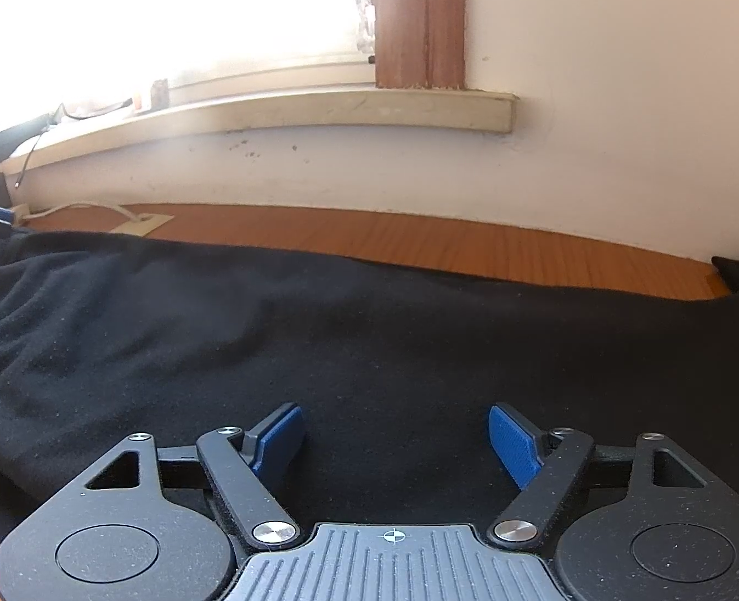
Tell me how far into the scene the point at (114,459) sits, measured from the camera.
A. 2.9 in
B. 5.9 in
A
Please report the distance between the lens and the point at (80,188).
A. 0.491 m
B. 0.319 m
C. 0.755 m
A
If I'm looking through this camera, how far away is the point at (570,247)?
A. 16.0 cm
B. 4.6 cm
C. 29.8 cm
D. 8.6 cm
C
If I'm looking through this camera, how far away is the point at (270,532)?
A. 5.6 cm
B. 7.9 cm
A
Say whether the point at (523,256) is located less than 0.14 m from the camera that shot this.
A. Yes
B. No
B
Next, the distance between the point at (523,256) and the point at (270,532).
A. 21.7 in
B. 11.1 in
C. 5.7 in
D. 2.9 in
B
